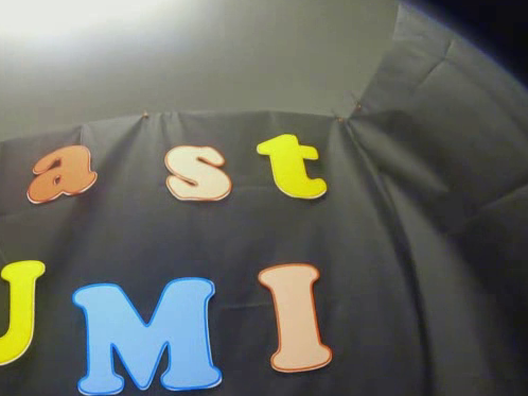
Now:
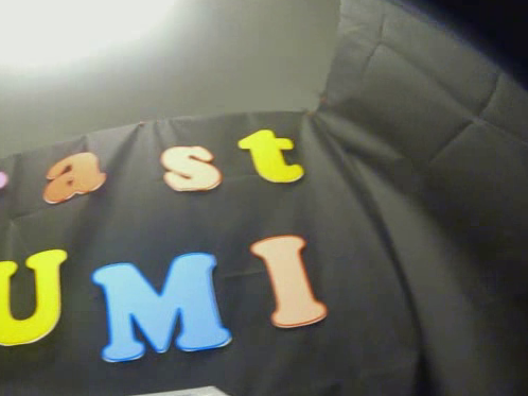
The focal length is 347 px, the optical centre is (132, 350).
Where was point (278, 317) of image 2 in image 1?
[277, 360]
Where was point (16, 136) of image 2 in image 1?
[9, 114]
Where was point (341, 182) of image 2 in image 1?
[370, 206]
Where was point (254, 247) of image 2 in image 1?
[262, 275]
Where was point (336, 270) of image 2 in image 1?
[350, 309]
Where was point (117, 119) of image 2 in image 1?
[119, 107]
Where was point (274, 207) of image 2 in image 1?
[288, 228]
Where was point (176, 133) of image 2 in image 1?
[185, 129]
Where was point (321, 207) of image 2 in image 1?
[343, 233]
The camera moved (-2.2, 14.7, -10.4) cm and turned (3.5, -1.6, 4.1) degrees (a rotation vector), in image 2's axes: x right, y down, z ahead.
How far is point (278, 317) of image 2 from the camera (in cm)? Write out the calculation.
Match in image 1: (277, 360)
Lens distortion: too large to triangulate
Depth ≈ 84.4 cm
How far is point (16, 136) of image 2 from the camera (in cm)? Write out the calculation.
Match in image 1: (9, 114)
Lens distortion: too large to triangulate
Depth ≈ 198.6 cm
